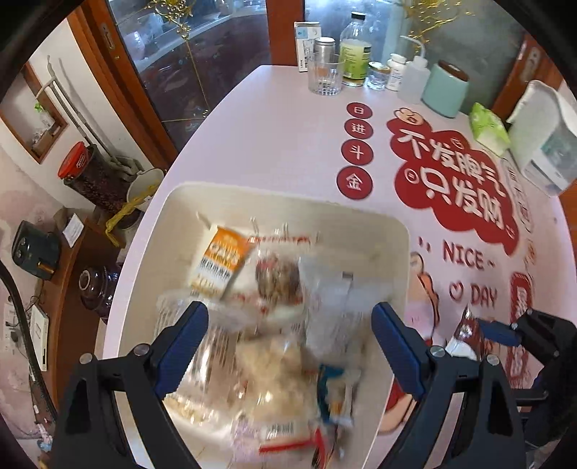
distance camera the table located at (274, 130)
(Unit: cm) 35.8 cm
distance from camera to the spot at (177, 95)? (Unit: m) 0.683 m
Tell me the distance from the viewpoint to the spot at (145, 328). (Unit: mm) 189 mm
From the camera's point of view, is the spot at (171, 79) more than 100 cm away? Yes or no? no
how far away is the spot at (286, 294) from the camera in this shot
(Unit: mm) 228 mm
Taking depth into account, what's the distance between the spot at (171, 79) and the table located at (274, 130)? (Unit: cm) 66.9 cm
